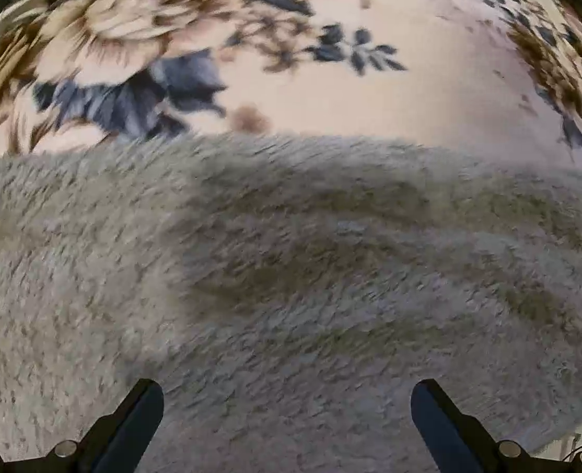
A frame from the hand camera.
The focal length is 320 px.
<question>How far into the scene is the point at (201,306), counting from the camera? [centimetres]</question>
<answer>approximately 18.9 cm</answer>
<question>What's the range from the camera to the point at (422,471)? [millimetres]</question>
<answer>approximately 182 mm</answer>
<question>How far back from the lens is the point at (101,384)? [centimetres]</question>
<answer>approximately 16.7 cm</answer>
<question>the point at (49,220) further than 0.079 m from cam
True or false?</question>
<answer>true</answer>
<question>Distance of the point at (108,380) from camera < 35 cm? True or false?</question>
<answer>true</answer>
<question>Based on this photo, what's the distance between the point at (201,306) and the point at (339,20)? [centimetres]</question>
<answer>approximately 25.8 cm</answer>
